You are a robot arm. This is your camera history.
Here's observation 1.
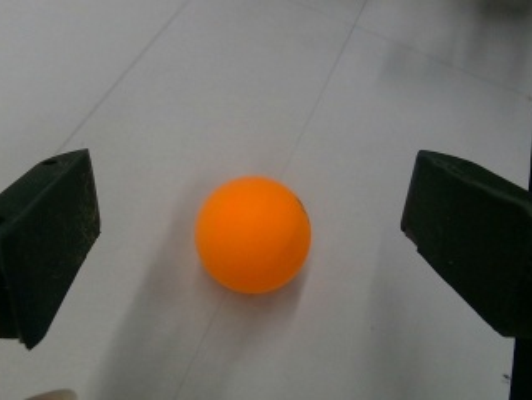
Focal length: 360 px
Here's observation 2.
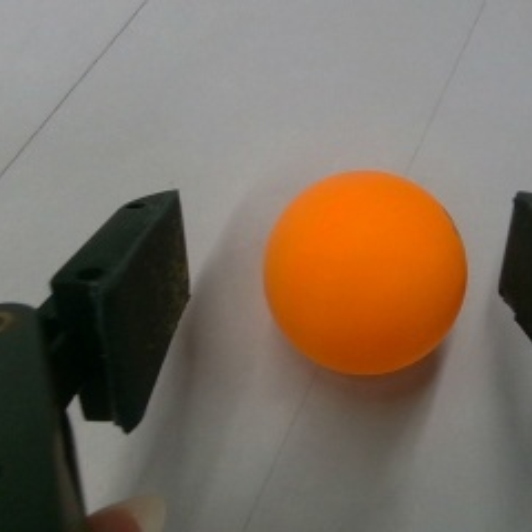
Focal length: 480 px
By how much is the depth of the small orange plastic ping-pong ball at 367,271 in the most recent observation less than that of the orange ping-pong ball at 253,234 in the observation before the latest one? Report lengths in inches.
1.2

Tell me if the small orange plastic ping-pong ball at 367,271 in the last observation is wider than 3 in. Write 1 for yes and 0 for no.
0

